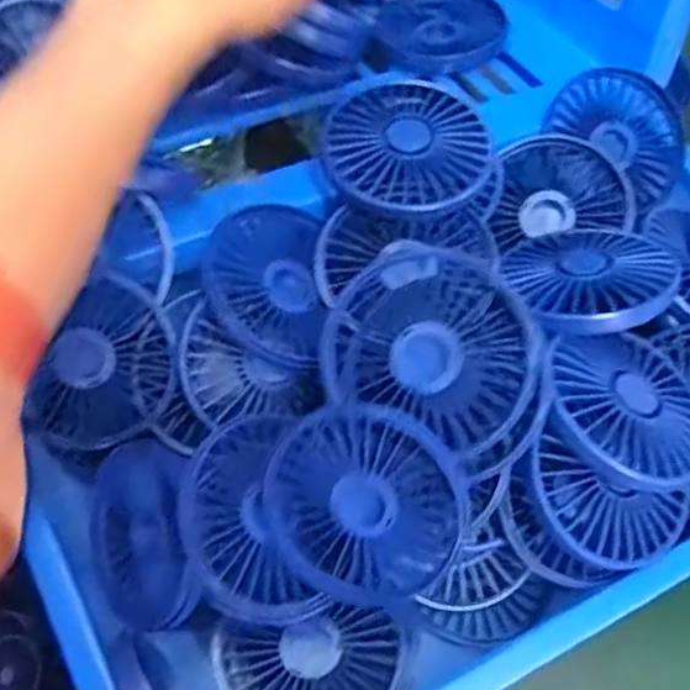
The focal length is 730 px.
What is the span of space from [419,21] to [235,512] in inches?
14.19

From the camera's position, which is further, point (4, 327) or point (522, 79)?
point (522, 79)

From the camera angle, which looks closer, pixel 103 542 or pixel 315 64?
pixel 103 542

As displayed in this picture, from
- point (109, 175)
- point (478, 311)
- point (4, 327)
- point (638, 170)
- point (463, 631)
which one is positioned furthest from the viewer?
point (638, 170)

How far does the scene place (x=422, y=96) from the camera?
15.56 inches

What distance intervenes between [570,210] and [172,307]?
8.79 inches

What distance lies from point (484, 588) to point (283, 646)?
103 mm

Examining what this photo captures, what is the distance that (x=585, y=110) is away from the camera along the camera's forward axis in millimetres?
439

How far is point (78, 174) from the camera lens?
270mm

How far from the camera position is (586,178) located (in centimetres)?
41.5

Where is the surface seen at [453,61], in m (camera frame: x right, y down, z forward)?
(0.068, -0.178, 0.480)

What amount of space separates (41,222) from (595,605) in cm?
27.7

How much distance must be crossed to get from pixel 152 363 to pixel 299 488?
10.3cm

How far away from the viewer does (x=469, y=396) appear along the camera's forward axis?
31.0cm

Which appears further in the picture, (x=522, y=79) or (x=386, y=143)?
(x=522, y=79)

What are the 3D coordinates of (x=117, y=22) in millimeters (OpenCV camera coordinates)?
(-82, -115, 274)

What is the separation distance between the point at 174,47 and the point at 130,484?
7.69 inches

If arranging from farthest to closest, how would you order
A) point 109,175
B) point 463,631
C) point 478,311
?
1. point 463,631
2. point 478,311
3. point 109,175

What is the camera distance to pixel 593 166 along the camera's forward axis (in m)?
0.415

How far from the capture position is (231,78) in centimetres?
44.0

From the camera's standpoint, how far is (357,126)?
1.258ft

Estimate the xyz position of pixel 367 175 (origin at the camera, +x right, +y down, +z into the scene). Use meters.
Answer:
(0.011, -0.082, 0.370)

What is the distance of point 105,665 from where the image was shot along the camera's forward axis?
29.7 centimetres
